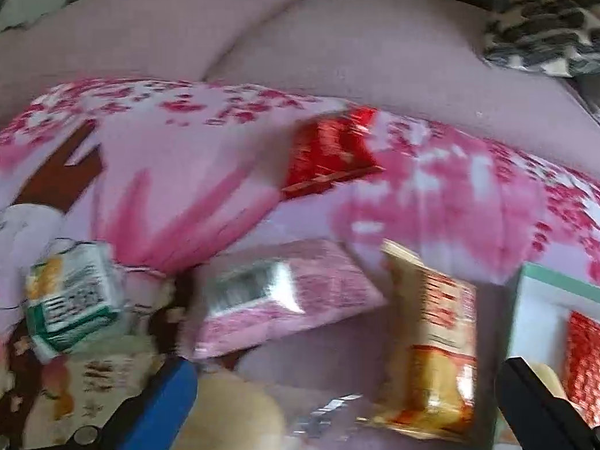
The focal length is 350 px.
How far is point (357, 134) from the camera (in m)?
0.225
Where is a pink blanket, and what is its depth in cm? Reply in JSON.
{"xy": [207, 162], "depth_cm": 24.9}
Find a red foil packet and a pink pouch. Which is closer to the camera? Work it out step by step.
Red foil packet: pixel (330, 151), depth ≈ 22.5 cm
Pink pouch: pixel (281, 295), depth ≈ 16.4 cm
Compare the depths: 16.4 < 22.5
Answer: pink pouch
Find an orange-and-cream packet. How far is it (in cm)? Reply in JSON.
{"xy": [434, 352], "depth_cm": 15.3}
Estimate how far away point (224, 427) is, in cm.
12.9
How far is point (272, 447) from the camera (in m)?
0.126
